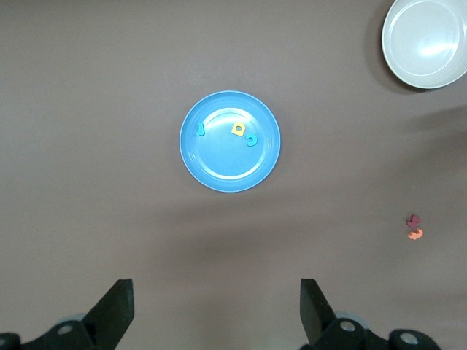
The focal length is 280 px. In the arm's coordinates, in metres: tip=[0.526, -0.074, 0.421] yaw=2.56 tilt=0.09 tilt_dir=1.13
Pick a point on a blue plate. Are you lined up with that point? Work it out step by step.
Blue plate: at (226, 164)
Where the gripper would land: (228, 171)
Gap right in the image ≈ -0.003 m
Gap up in the image ≈ 0.015 m
Image right, in the arm's axes = (cos(yaw), sin(yaw)) = (cos(2.56), sin(2.56)) = (-0.836, 0.549)
Image up, in the arm's axes = (-sin(yaw), cos(yaw)) = (-0.549, -0.836)
Move = gap right × image right + gap up × image up = -0.003 × (-0.836, 0.549) + 0.015 × (-0.549, -0.836) = (-0.006, -0.014) m
New position = tip + move = (0.526, -0.074) + (-0.006, -0.014) = (0.520, -0.088) m
Distance to move = √((-0.006)² + (-0.014)²) = 0.015 m
Lined up (within 0.02 m)? 0.015 < 0.02, so yes
